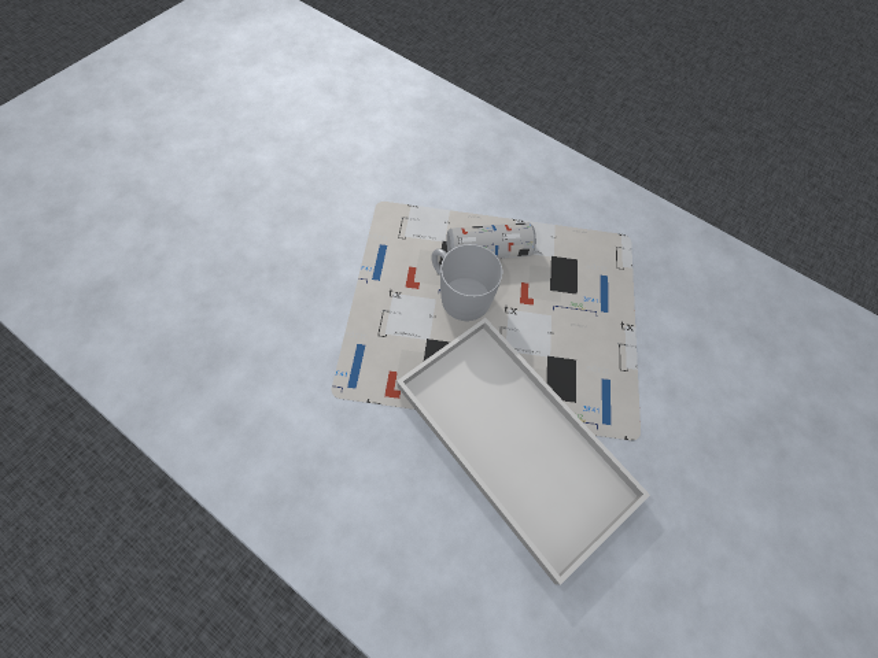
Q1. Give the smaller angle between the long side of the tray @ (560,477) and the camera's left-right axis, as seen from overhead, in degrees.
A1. 51 deg

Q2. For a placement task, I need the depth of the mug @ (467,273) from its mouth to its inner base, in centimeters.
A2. 8 centimeters

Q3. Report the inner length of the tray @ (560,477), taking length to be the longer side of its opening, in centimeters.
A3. 31 centimeters

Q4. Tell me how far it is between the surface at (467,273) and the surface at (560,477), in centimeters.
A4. 33 centimeters

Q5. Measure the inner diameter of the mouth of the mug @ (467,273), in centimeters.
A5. 8 centimeters

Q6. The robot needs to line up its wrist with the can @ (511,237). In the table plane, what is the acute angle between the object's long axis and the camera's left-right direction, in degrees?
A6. 8 deg

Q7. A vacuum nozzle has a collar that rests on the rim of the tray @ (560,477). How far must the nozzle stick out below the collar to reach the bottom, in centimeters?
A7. 2 centimeters

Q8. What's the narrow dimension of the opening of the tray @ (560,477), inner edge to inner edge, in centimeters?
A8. 15 centimeters

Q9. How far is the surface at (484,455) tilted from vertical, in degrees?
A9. 90 deg

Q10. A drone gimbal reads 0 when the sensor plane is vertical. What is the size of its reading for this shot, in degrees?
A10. 64 deg

